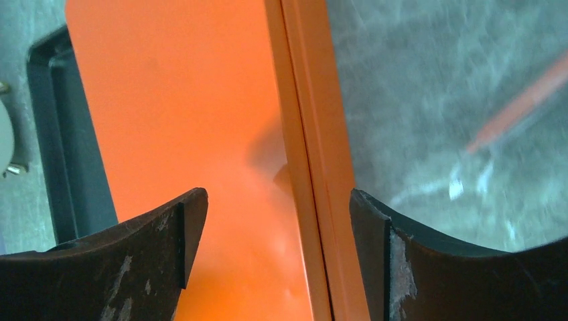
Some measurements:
How far from the camera would you say the surface at (276,275) is? A rough figure will do. Write numbers in words.
Eighteen centimetres
what depth is the surface at (138,115) at
A rough figure will do. Write numbers in words.
Twenty-two centimetres
Which would the camera see as farther away: the surface at (81,131) or the surface at (495,54)?
The surface at (81,131)
Say the depth of the surface at (327,66). A rough figure will do. Write numbers in words.
Twenty centimetres
Please verify whether the lens is less than 29 centimetres from the surface at (293,55).
Yep
How far from the camera would you say the surface at (74,33) is? A rough figure will do. Write numbers in words.
Twenty-four centimetres
What is the Euclidean distance between the surface at (495,54) and the surface at (276,275)? A rough figure will do. Write numbers in words.
Eighteen centimetres
Distance of the surface at (327,66) relative to the surface at (293,55)? A rough figure will do. Write numbers in words.
Four centimetres
